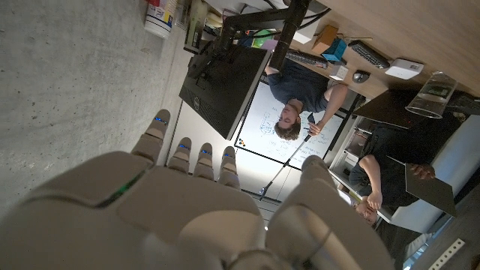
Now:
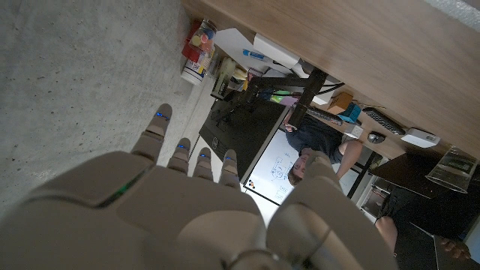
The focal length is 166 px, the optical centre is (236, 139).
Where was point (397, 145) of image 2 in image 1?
[380, 82]
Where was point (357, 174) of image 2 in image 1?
[341, 119]
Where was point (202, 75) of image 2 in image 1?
[169, 24]
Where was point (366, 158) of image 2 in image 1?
[350, 102]
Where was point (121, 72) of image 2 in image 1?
[58, 21]
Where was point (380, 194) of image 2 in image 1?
[362, 135]
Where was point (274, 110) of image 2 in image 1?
[254, 59]
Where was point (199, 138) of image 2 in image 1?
[182, 103]
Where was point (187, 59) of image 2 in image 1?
[148, 4]
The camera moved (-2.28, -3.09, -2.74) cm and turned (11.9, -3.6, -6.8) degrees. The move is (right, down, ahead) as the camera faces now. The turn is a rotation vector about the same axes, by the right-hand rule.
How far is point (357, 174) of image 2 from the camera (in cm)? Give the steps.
In image 1: (341, 119)
Lens distortion: small
With the camera's turn undone = (341, 119) rotated by (-11.9, 3.6, 6.8) degrees = (356, 167)
Disparity in y = 167 - 174 = -7 px, too small to triangulate
Estimated depth: about 213.3 cm
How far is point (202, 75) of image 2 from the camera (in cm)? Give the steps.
In image 1: (169, 24)
Lens distortion: small, but non-square pixels can throw off triangulation
Estimated depth: about 88.1 cm
